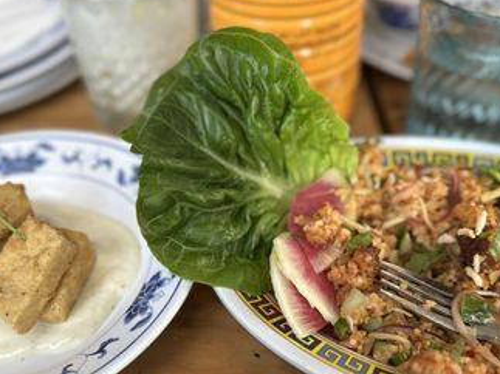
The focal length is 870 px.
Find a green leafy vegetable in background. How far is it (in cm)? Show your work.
Location: (231, 155)
Edge pixels: (194, 278), (268, 34)
Span in the image = sqrt((268 - 194)**2 + (278 - 34)**2) = 255 px
Real span ~ 12.4 cm
Distance from the camera = focal length * real span / span in the image = 870 * 12.4 / 255 = 42.3 cm
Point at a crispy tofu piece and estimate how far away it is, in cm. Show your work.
Location: (28, 274)
Edge pixels: (3, 320), (53, 227)
Span in the image = sqrt((53 - 3)**2 + (320 - 227)**2) = 106 px
Real span ~ 5.0 cm
Distance from the camera = focal length * real span / span in the image = 870 * 5.0 / 106 = 41.0 cm
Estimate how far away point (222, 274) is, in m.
0.41
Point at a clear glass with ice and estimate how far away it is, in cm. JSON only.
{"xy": [129, 22], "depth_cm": 51.6}
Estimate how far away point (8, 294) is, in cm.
41.3
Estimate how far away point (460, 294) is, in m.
0.40
